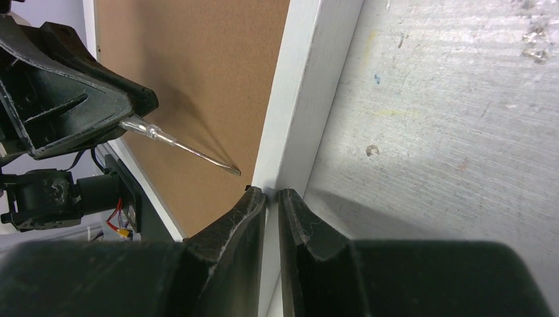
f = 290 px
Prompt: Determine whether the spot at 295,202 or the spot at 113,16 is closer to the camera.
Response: The spot at 295,202

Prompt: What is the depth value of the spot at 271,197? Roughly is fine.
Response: Roughly 15 cm

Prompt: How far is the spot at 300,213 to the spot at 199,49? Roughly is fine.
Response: Roughly 16 cm

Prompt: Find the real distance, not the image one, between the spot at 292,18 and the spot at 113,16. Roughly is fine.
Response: Roughly 31 cm

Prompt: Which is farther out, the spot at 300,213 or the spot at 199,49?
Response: The spot at 199,49

